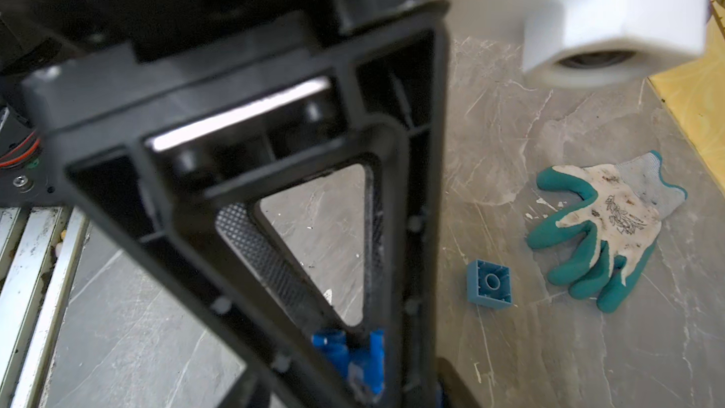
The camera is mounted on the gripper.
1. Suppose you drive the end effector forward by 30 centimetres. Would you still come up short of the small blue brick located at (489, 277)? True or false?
False.
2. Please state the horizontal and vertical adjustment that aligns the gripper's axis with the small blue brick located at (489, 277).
Right: 12.9 centimetres, then down: 11.5 centimetres.
